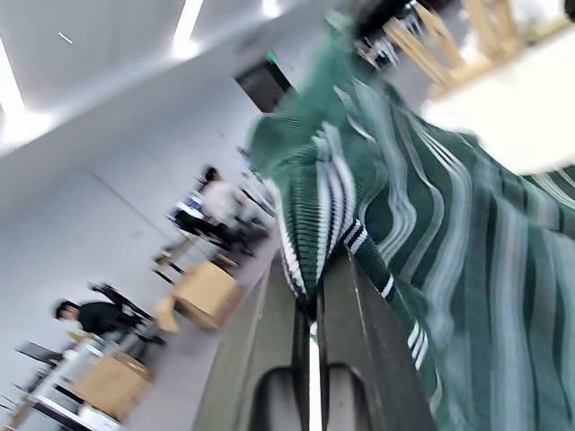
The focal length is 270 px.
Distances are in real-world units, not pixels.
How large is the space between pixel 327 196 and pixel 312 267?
0.076 feet

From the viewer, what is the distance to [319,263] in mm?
72

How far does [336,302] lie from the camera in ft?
0.209

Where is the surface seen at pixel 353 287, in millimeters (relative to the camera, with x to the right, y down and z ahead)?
(14, 14, 66)

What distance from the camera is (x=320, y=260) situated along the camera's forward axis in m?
0.072

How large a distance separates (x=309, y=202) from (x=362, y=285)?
28 millimetres

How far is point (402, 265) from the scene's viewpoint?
128mm

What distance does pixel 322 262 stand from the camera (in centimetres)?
7.2

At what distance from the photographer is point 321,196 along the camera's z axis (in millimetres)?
81

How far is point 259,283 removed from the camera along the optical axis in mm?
69

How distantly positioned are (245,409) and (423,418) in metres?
0.031

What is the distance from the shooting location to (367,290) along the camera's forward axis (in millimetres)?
66

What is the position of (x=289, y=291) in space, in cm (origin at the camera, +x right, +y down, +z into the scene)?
(-0.1, 1.5, 6.7)

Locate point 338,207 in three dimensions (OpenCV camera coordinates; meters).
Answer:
(0.013, -0.007, 0.081)

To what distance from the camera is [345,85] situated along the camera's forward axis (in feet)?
0.422

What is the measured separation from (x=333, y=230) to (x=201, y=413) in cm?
5.1
